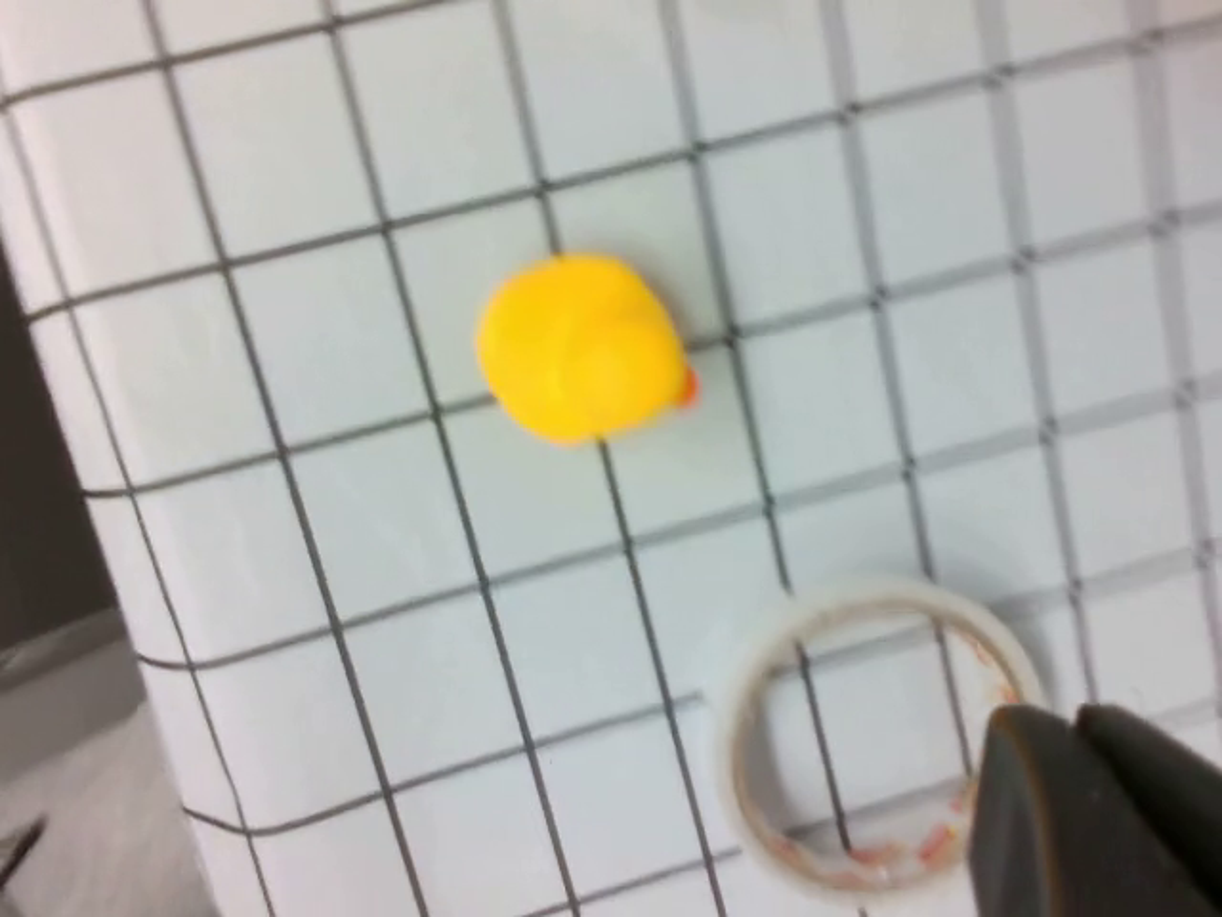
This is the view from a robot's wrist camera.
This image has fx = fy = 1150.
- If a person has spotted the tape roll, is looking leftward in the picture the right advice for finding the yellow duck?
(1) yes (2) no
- 1
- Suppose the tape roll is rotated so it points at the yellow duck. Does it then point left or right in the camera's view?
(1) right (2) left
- 2
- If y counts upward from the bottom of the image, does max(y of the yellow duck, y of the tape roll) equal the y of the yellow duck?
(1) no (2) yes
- 2
